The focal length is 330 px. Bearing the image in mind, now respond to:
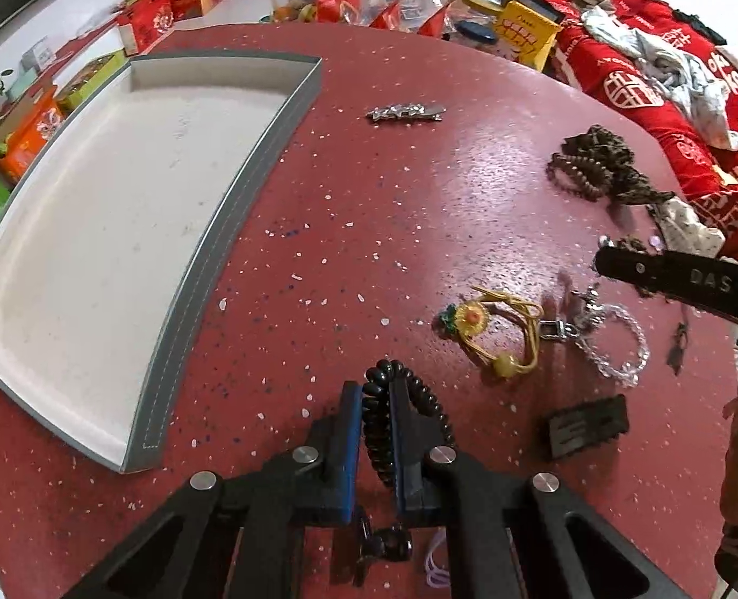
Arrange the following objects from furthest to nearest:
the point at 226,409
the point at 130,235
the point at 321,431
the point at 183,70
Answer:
the point at 183,70 → the point at 130,235 → the point at 226,409 → the point at 321,431

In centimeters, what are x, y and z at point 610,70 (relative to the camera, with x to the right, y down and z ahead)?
(100.7, -97.5, 85.3)

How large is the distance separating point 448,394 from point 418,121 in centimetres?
21.0

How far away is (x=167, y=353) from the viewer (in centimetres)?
13.1

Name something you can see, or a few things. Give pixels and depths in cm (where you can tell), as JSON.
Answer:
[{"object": "black coiled bracelet", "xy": [383, 368]}, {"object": "red table", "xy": [372, 217], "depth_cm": 19.8}, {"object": "yellow flower cord", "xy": [496, 333]}, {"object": "crystal bracelet", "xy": [614, 341]}, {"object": "dark comb clip", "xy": [587, 427], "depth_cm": 15.9}, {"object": "silver hair clip", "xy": [405, 113], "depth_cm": 23.4}]

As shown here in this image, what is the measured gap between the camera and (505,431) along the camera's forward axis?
16.0cm

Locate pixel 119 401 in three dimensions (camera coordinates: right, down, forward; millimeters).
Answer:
(-134, 54, 134)

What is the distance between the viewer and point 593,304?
199 millimetres

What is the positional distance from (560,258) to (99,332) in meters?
0.306

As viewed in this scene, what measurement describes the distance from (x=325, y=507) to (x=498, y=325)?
0.149 metres

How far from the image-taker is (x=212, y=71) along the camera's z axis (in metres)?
0.216

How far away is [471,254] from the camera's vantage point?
0.650 ft

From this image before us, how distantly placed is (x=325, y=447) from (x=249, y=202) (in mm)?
151

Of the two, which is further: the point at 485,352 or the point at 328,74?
the point at 328,74

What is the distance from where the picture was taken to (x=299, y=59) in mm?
205

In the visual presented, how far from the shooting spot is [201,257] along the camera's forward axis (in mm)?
145

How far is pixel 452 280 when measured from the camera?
189mm
